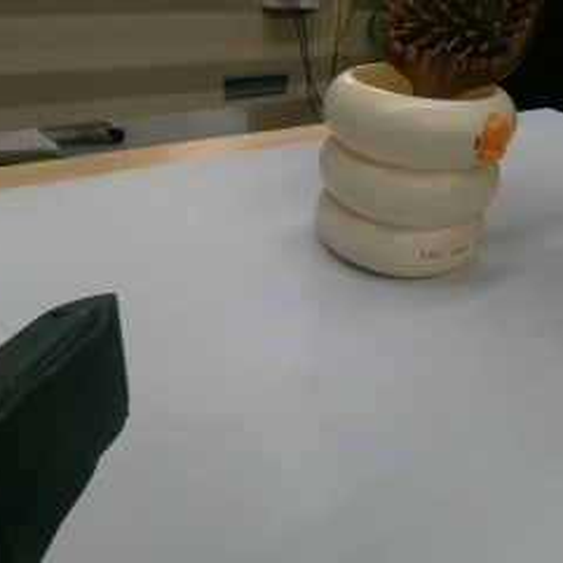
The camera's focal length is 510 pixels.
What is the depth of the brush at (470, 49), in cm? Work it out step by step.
True size ≈ 7.4 cm
Opposite edges: (385, 49), (526, 49)
Size in pixels = 526 - 385 = 141 px
Depth = focal length * true size / size in pixels = 510 * 7.4 / 141 = 26.8 cm
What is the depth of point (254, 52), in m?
1.466
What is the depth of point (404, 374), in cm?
22.9
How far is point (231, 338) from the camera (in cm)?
24.1
